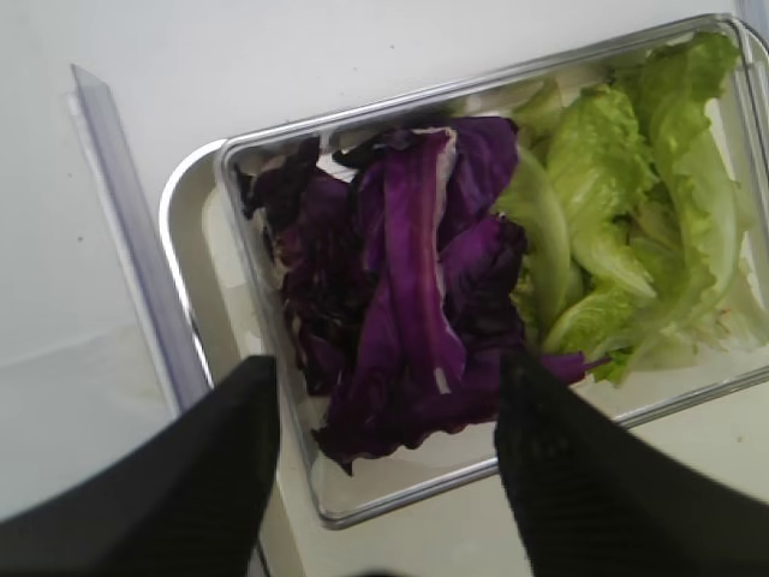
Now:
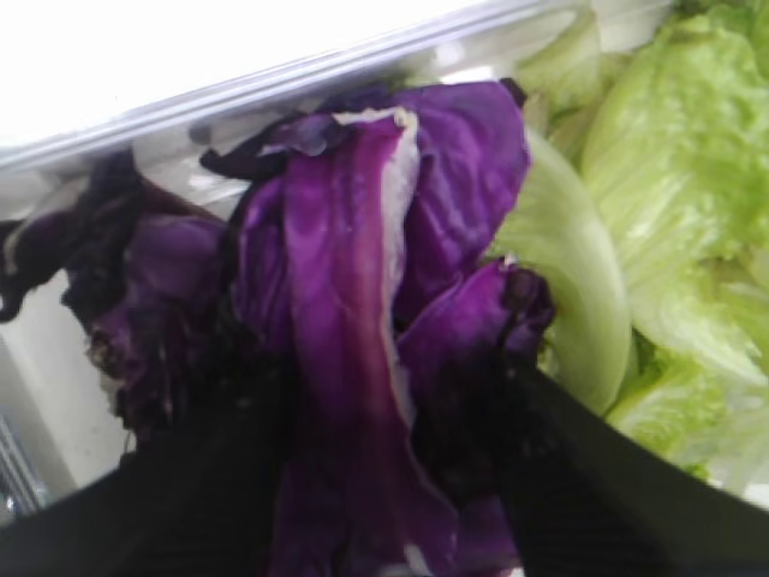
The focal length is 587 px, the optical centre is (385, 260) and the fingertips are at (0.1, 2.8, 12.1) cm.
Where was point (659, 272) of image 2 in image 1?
[588, 224]
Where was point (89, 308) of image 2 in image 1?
[278, 224]
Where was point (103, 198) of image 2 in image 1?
[300, 161]
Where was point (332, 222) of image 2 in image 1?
[409, 182]
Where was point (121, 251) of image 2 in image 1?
[300, 193]
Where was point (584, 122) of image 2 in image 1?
[549, 140]
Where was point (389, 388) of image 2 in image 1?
[433, 271]
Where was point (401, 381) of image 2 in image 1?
[440, 271]
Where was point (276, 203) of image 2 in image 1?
[379, 174]
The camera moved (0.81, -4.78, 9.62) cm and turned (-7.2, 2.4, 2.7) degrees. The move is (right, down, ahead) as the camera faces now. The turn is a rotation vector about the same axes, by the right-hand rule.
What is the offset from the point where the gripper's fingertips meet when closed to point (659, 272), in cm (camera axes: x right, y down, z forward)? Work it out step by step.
Match in image 1: (588, 224)
Lens distortion: small
With the camera's turn undone = (588, 224) rotated by (7.2, -2.4, -2.7) degrees = (560, 141)
Shift in y = 141 − 272 = -131 px
Pixels from centre = 141 − 260 = -119 px
Depth = (focal length × move down − pixels from centre × move ahead) / shift = (587 × (-4.78) − (-119) × 9.62) / (-131) = (-2805.86 − (-1144.78)) / (-131) = -1661.08 / (-131) = 12.7 cm
Right of the camera = (x − centre x) × depth / focal length = (659 − 385) × 12.7 / 587 = 5.9 cm
Down from the camera = (y − centre y) × depth / focal length = (272 − 260) × 12.7 / 587 = 0.3 cm
From the fingertips = (right, down, depth) − fingertips = (5.9, 0.3, 12.7) − (0.1, 2.8, 12.1) = (5.8, -2.5, 0.6) cm
Between the fingers? no
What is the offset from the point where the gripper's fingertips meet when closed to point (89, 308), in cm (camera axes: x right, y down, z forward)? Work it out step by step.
Match in image 1: (278, 224)
Lens distortion: small
With the camera's turn undone = (278, 224) rotated by (7.2, -2.4, -2.7) degrees = (247, 154)
Shift in x = 247 − 89 = 158 px
Pixels from centre = 247 − 385 = -138 px
Depth = (focal length × move right − pixels from centre × move ahead) / shift = (587 × 0.81 − (-138) × 9.62) / 158 = (475.47 − (-1327.56)) / 158 = 1803.03 / 158 = 11.4 cm
Right of the camera = (x − centre x) × depth / focal length = (89 − 385) × 11.4 / 587 = -5.7 cm
Down from the camera = (y − centre y) × depth / focal length = (308 − 260) × 11.4 / 587 = 0.9 cm
From the fingertips = (right, down, depth) − fingertips = (-5.7, 0.9, 11.4) − (0.1, 2.8, 12.1) = (-5.8, -1.9, -0.7) cm
Between the fingers? no
